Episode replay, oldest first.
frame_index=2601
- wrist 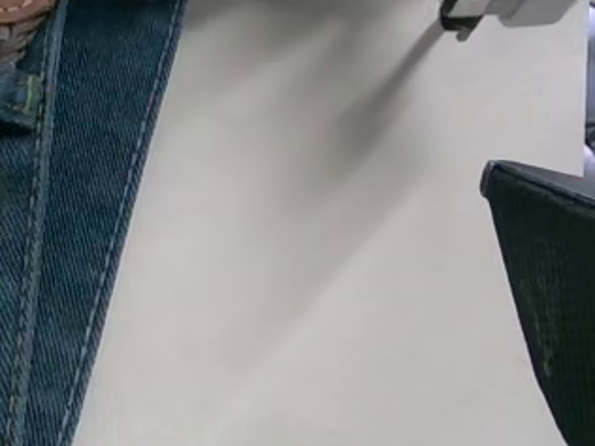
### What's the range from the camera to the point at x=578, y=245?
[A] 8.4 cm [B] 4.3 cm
[A] 8.4 cm

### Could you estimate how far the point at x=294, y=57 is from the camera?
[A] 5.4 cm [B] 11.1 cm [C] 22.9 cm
[C] 22.9 cm

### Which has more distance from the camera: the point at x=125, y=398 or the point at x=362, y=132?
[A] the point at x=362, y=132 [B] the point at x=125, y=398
[A] the point at x=362, y=132

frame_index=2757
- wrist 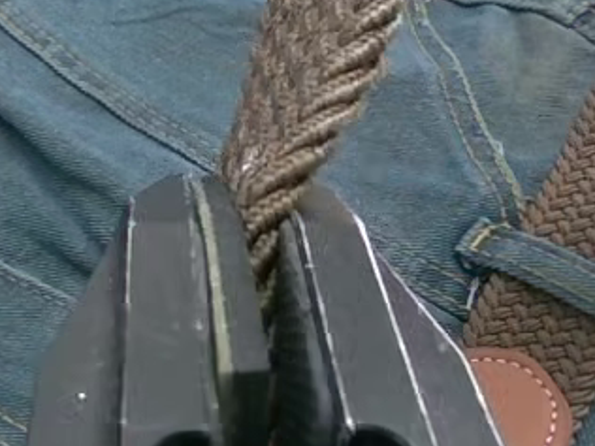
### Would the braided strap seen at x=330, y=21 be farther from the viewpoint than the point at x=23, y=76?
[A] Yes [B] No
[B] No

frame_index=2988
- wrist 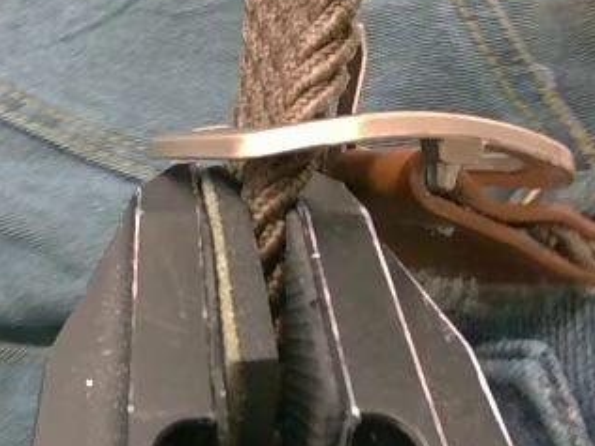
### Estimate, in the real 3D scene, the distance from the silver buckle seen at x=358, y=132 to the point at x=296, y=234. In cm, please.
1.2 cm.

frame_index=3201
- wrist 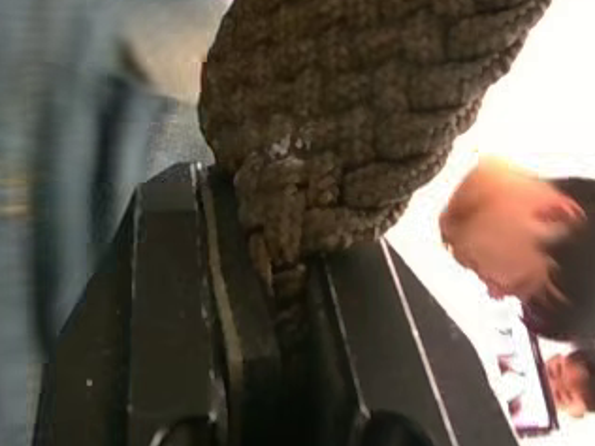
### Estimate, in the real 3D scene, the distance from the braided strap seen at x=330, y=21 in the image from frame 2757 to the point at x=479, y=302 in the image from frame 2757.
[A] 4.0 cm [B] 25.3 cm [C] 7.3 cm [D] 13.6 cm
[D] 13.6 cm

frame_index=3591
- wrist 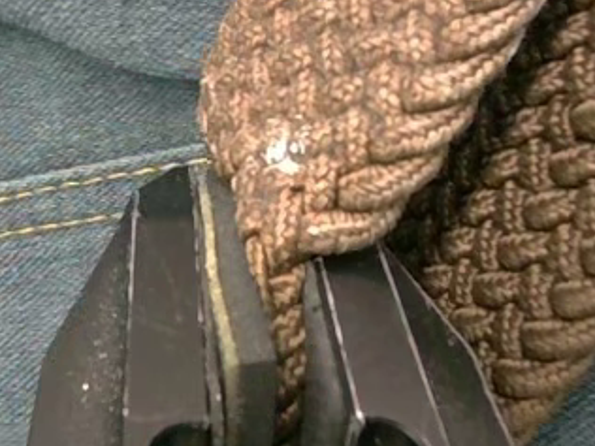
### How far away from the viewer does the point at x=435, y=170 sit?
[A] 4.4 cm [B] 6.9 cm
[B] 6.9 cm

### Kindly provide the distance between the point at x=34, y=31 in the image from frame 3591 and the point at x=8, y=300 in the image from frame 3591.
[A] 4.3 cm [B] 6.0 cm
[A] 4.3 cm

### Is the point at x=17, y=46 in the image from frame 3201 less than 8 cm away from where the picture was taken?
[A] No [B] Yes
[A] No

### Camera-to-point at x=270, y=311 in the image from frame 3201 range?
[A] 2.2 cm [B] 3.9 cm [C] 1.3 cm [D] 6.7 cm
[D] 6.7 cm

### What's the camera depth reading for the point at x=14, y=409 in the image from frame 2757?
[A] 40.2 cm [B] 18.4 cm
[B] 18.4 cm

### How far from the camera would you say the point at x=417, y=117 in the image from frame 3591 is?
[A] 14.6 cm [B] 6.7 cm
[B] 6.7 cm

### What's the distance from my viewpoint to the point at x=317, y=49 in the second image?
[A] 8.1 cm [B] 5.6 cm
[A] 8.1 cm

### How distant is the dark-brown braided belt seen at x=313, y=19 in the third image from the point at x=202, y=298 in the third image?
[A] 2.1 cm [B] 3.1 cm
[B] 3.1 cm

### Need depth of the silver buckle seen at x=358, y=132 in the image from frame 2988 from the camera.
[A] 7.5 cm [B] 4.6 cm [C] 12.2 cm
[A] 7.5 cm

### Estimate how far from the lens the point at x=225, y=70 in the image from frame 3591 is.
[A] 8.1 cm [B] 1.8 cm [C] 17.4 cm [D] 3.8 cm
[A] 8.1 cm

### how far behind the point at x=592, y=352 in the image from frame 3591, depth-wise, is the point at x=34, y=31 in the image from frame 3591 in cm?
2.8 cm.

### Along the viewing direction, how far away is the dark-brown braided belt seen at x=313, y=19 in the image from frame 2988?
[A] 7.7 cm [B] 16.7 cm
[A] 7.7 cm

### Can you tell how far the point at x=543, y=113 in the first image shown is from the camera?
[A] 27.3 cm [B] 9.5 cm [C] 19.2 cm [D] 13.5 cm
[A] 27.3 cm

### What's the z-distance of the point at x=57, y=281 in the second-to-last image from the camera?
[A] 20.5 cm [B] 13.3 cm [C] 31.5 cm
[A] 20.5 cm

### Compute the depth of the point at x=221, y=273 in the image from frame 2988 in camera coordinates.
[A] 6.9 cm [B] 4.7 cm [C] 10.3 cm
[A] 6.9 cm

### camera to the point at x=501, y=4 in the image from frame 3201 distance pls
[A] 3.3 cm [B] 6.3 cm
[B] 6.3 cm

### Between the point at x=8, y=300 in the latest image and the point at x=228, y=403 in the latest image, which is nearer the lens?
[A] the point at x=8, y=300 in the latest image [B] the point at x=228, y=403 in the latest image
[B] the point at x=228, y=403 in the latest image

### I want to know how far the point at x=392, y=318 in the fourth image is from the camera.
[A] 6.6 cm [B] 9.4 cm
[A] 6.6 cm

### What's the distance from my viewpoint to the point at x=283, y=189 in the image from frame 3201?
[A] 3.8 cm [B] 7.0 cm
[B] 7.0 cm

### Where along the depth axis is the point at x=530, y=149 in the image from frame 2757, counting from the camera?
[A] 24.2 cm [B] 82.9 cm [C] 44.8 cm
[A] 24.2 cm

